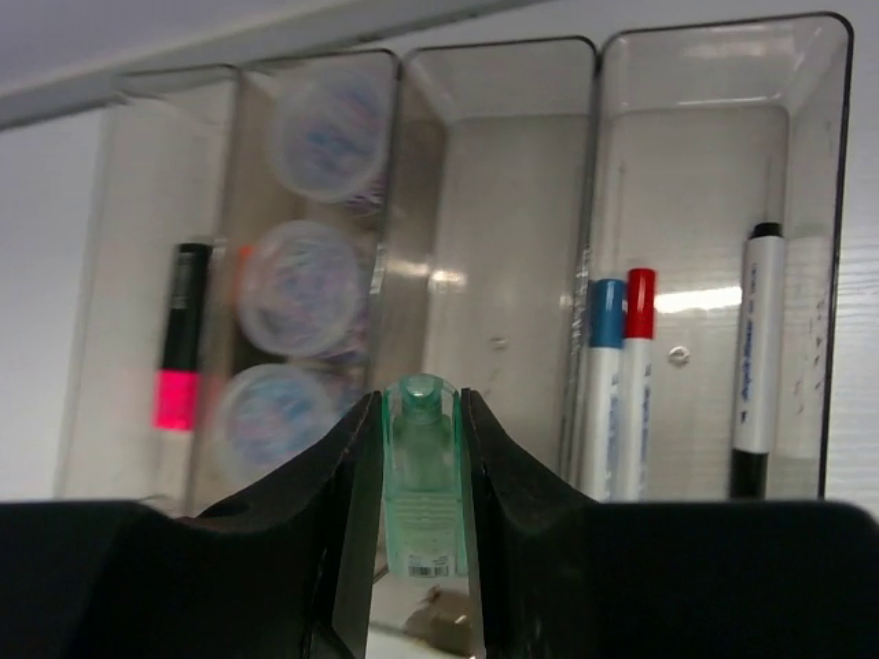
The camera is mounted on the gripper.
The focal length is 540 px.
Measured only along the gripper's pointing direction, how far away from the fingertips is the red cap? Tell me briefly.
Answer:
Still 8.5 cm.
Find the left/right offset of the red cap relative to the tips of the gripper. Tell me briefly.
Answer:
From here, 9.1 cm right.
